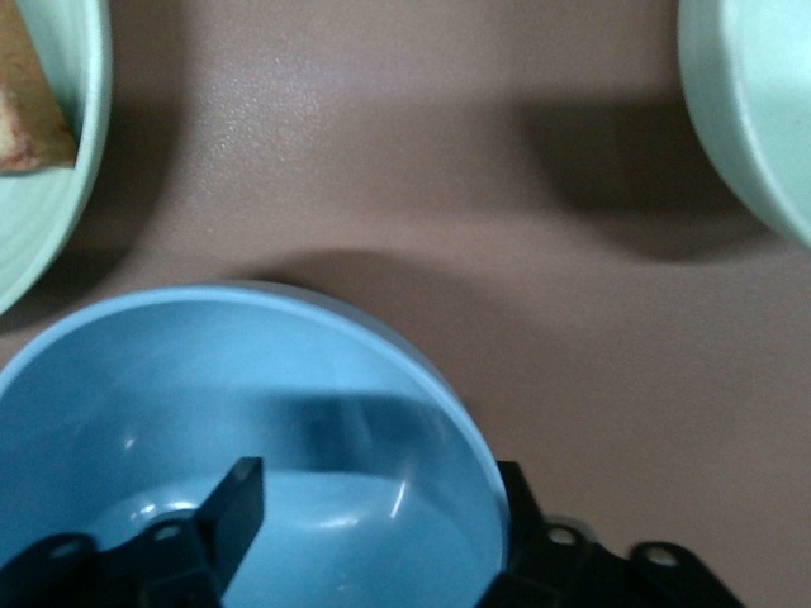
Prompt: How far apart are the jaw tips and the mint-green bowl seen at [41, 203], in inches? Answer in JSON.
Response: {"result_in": 5.3}

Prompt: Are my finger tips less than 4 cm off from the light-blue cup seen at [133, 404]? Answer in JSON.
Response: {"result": false}

